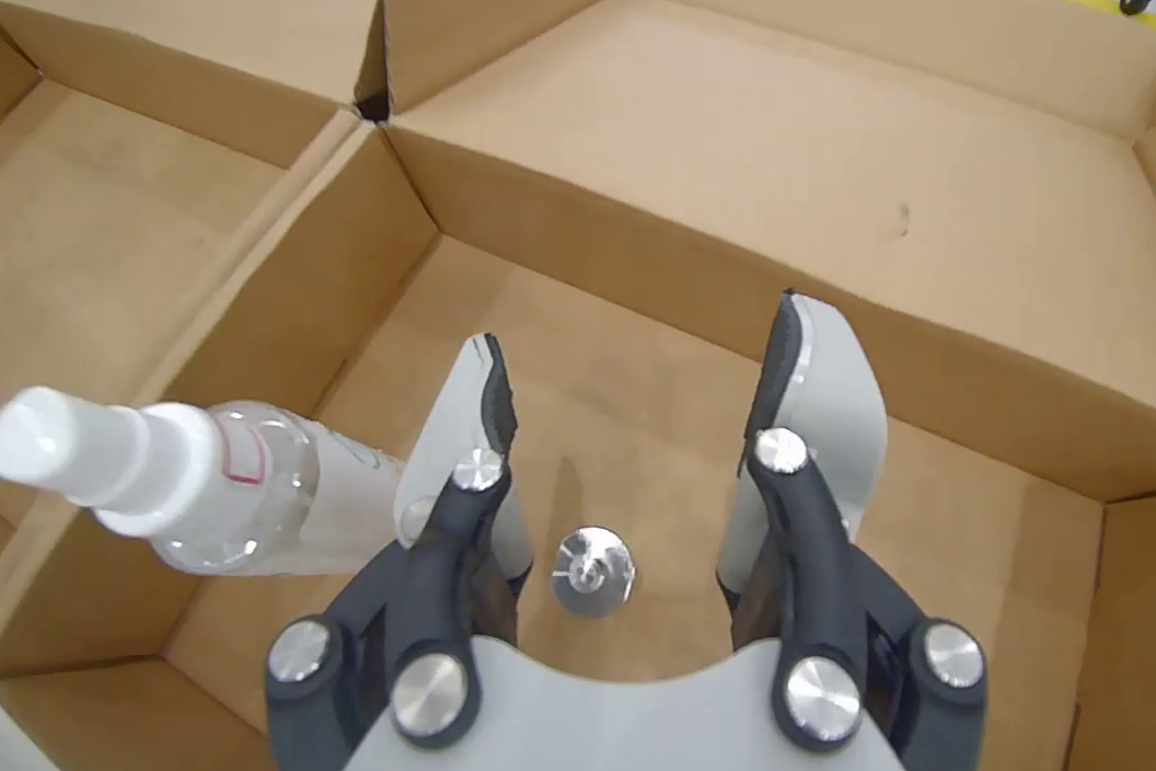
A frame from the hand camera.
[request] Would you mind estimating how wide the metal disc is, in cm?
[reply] ~2.3 cm
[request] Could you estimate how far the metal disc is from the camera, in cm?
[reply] ~14.6 cm
